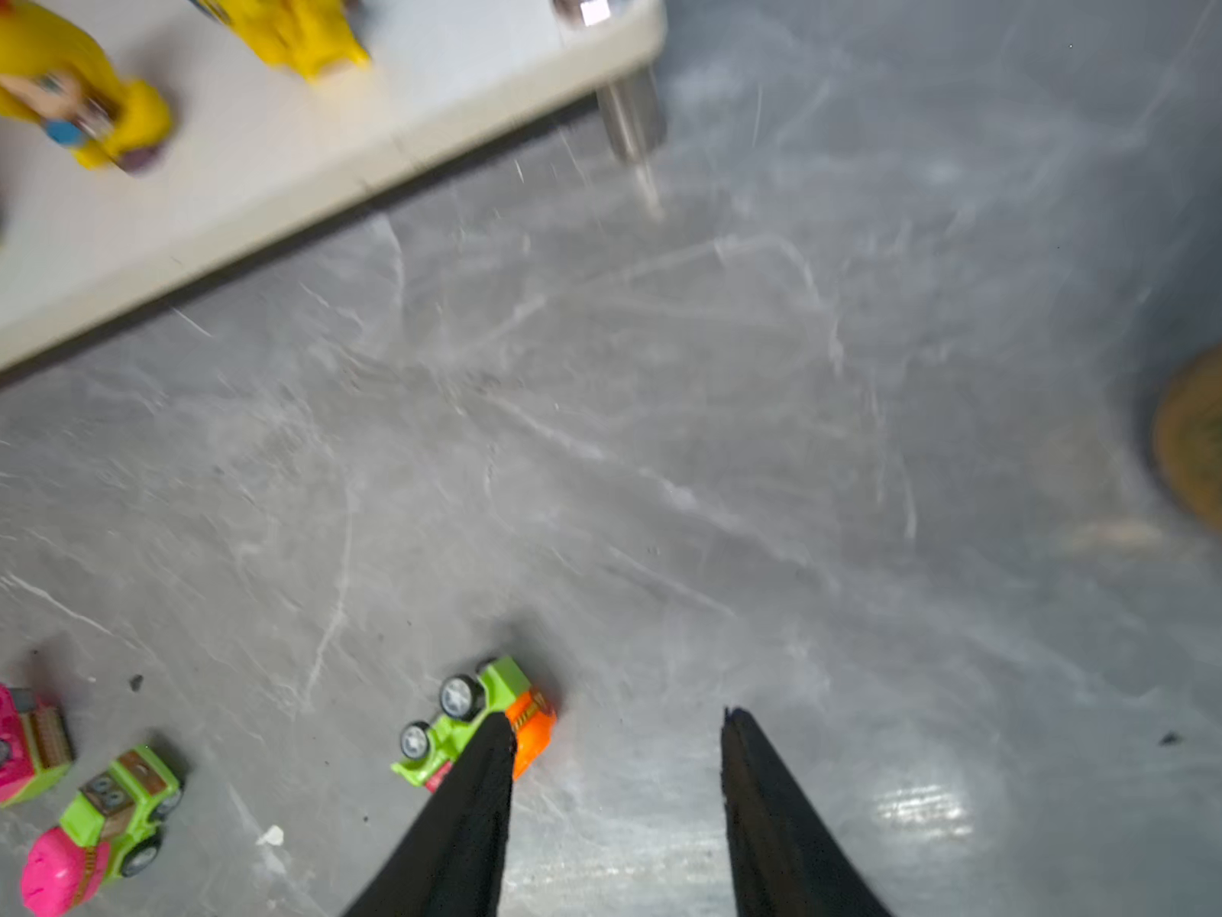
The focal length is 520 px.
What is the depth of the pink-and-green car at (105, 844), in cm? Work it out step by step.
True size ≈ 4.1 cm
Endpoints: (68, 807), (135, 875)
Apparent size = √((135 - 68)² + (875 - 807)²) = 95 px
Depth = focal length × true size / apparent size = 520 × 4.1 / 95 = 22.4 cm
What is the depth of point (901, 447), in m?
0.183
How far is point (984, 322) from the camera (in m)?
0.183
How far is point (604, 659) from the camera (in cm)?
19.5
